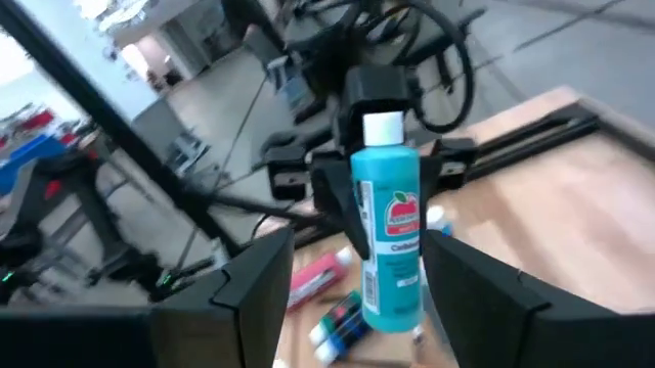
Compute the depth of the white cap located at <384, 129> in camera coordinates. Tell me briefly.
Close to 0.235 m.
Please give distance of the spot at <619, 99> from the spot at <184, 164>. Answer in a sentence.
My estimate is 3.312 m.
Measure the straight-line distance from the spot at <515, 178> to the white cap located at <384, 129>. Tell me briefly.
About 0.452 m, straight-line.
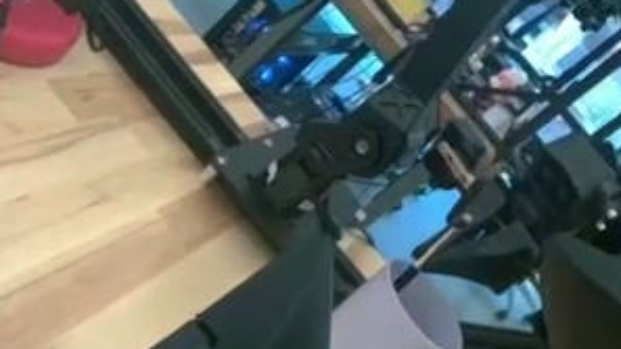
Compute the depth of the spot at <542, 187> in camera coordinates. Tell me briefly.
Close to 0.484 m.
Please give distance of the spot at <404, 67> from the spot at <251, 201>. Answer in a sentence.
My estimate is 0.182 m.
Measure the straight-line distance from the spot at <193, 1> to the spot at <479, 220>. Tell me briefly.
About 3.035 m, straight-line.
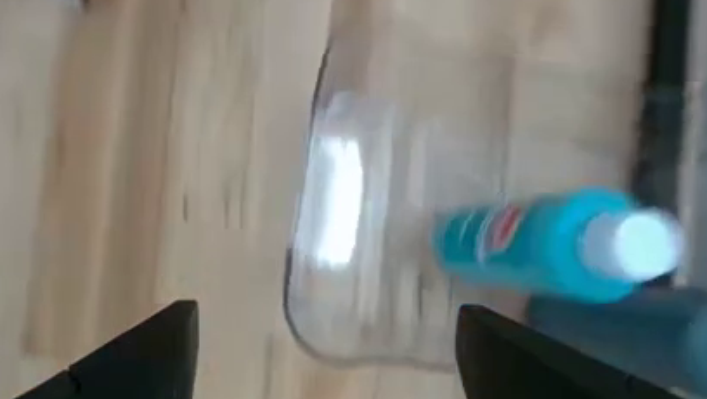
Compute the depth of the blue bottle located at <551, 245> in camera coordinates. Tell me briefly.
Close to 0.258 m.
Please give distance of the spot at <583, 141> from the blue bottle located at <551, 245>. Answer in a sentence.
My estimate is 0.191 m.
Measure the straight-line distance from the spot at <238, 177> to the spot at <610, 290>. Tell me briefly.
About 0.224 m, straight-line.
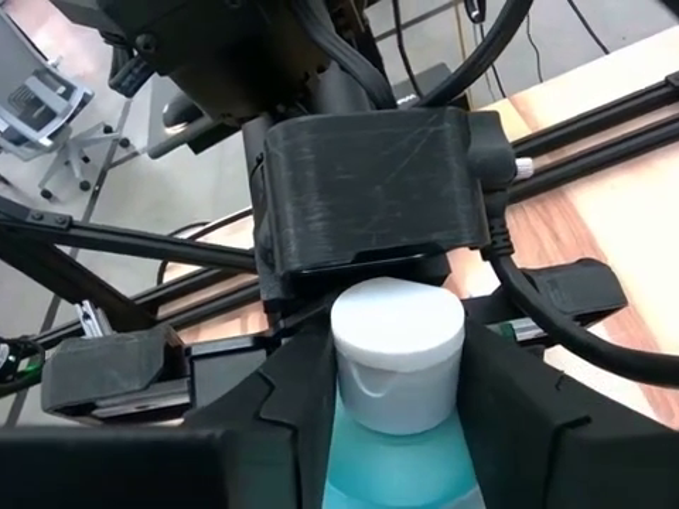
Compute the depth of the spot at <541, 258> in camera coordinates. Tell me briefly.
Close to 0.451 m.
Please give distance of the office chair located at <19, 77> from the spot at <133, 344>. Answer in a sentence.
My estimate is 3.314 m.
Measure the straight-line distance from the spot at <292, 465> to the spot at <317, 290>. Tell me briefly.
About 0.075 m, straight-line.
